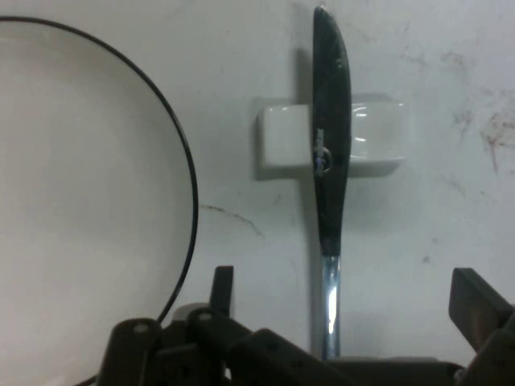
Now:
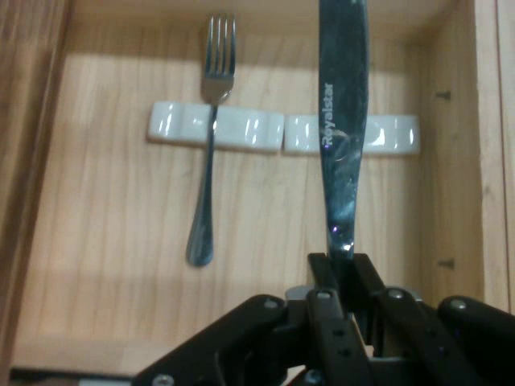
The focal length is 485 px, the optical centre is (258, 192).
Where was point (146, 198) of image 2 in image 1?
out of view
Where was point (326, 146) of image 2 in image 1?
moved
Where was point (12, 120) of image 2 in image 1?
out of view
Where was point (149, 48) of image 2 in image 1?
out of view
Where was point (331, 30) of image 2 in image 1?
moved
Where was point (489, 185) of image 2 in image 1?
out of view
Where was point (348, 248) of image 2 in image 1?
moved
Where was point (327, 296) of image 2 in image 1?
on the gripper
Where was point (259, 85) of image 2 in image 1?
out of view
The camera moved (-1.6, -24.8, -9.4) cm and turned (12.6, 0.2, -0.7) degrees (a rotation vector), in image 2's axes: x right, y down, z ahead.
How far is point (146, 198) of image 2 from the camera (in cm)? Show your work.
Match in image 1: out of view, so can't triangulate
Depth ≈ 41.2 cm
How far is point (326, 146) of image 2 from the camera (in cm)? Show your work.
Match in image 1: it moved, so can't triangulate
Depth ≈ 17.6 cm
